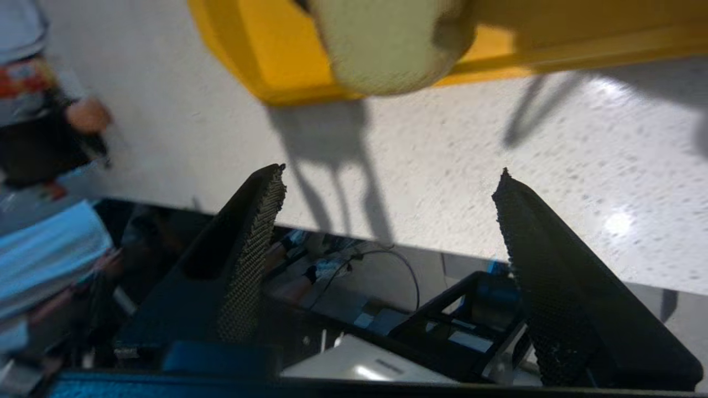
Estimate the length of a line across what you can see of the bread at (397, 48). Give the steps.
True span ~ 9.1 cm
Endpoints: (324, 48), (469, 48)
Span in pixels = 469 - 324 = 145 px
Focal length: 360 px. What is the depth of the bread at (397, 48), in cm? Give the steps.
Distance = focal length * true span / span in pixels = 360 * 9.1 / 145 = 22.6 cm
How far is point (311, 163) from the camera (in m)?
0.367
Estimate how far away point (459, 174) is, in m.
0.273
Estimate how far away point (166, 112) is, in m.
0.483
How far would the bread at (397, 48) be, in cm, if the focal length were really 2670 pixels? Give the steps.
Distance = focal length * true span / span in pixels = 2670 * 9.1 / 145 = 167.6 cm
